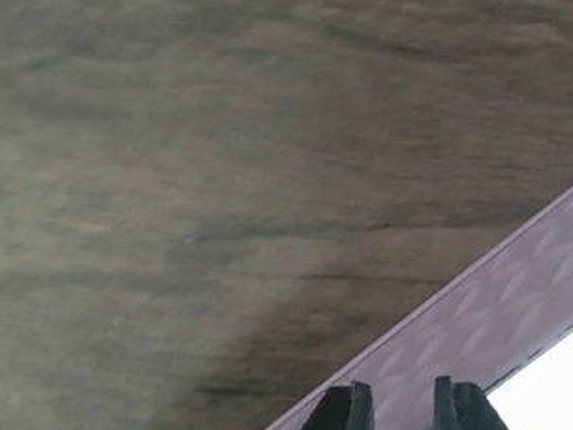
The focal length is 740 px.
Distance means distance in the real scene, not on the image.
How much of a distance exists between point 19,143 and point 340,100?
0.210ft

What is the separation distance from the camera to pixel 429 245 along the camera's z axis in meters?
0.14

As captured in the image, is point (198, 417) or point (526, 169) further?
point (198, 417)

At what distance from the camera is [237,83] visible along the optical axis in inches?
5.60

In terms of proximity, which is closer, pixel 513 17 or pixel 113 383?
pixel 513 17

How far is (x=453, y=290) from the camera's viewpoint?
14.0cm

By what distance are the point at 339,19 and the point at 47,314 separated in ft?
0.27

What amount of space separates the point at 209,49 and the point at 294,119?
0.02 metres

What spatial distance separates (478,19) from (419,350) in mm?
61

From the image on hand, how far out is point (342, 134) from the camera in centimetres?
14.1

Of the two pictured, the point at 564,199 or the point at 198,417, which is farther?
the point at 198,417

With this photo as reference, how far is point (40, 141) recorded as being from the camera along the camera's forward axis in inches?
5.97

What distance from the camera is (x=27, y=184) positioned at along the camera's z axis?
154mm

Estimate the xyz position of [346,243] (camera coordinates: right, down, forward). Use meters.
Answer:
(0.012, 0.005, 0.145)

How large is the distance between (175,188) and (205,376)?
0.127 ft

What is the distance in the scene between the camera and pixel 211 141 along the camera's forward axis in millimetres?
146

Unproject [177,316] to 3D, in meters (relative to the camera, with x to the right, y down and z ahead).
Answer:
(-0.021, 0.020, 0.154)

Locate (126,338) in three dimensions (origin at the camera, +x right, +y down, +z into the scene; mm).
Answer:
(-31, 25, 157)

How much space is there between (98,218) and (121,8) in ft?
0.14

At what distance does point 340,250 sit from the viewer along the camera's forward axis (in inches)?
5.72

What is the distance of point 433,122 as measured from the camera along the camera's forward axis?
5.39 inches
